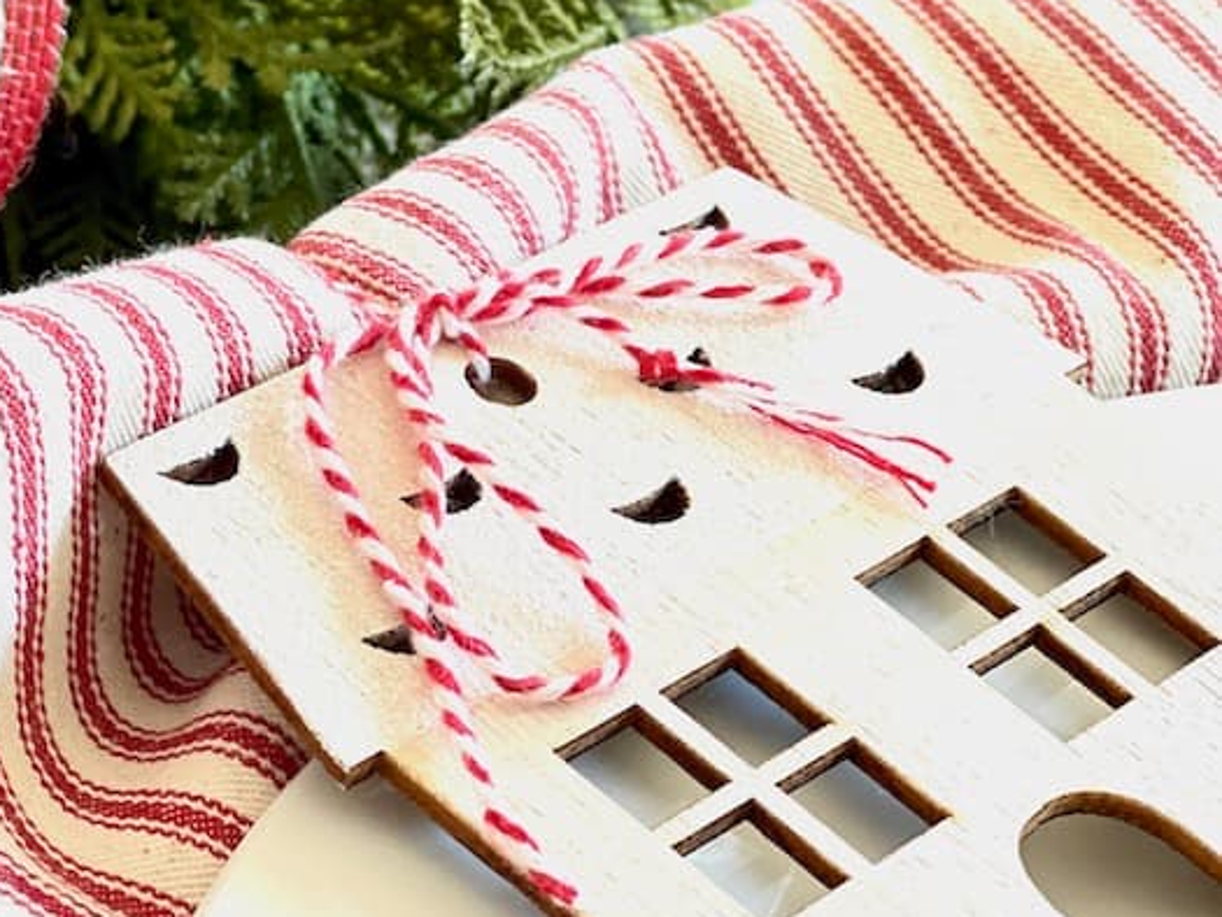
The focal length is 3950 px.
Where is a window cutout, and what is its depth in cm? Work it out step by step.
Position in the image: (864, 806)
Edges: (808, 778), (922, 832)
Apparent size = √((922 - 808)² + (832 - 778)²) = 126 px
Physical size ≈ 1.2 cm
Depth = focal length · physical size / apparent size = 3950 · 1.2 / 126 = 37.6 cm
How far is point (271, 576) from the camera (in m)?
0.39
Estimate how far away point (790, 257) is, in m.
0.43
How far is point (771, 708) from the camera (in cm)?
39.0
